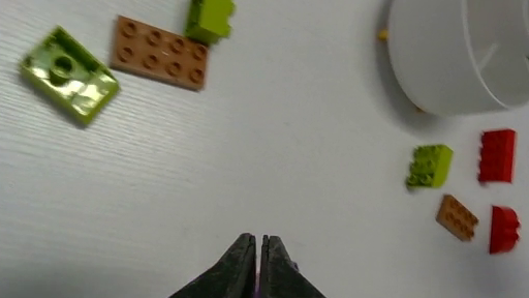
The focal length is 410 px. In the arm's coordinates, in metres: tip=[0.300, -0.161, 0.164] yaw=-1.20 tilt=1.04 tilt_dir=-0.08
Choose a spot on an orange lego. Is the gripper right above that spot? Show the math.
Orange lego: at (150, 52)
Going straight down, the gripper lands at: (133, 223)
Gap right in the picture ≈ 0.006 m
Gap up in the picture ≈ 0.112 m
Picture right, in the arm's axes = (cos(yaw), sin(yaw)) = (cos(-1.20), sin(-1.20)) = (0.362, -0.932)
Picture up, in the arm's axes = (-sin(yaw), cos(yaw)) = (0.932, 0.362)
Move = gap right × picture right + gap up × picture up = 0.006 × (0.362, -0.932) + 0.112 × (0.932, 0.362) = (0.107, 0.035) m
Target = tip + move = (0.300, -0.161) + (0.107, 0.035) = (0.407, -0.126) m
Length of the move = √(0.107² + 0.035²) = 0.113 m
Lined up (within 0.02 m)? 0.113 ≥ 0.02, so no
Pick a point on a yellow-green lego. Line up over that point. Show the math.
Yellow-green lego: at (432, 158)
Going straight down, the gripper lands at: (133, 223)
Gap right in the picture ≈ 0.286 m
Gap up in the picture ≈ 0.057 m
Picture right, in the arm's axes = (cos(yaw), sin(yaw)) = (cos(-1.20), sin(-1.20)) = (0.362, -0.932)
Picture up, in the arm's axes = (-sin(yaw), cos(yaw)) = (0.932, 0.362)
Move = gap right × picture right + gap up × picture up = 0.286 × (0.362, -0.932) + 0.057 × (0.932, 0.362) = (0.157, -0.246) m
Target = tip + move = (0.300, -0.161) + (0.157, -0.246) = (0.457, -0.407) m
Length of the move = √(0.157² + (-0.246)²) = 0.292 m
Already lined up (within 0.02 m)? 0.292 ≥ 0.02, so no
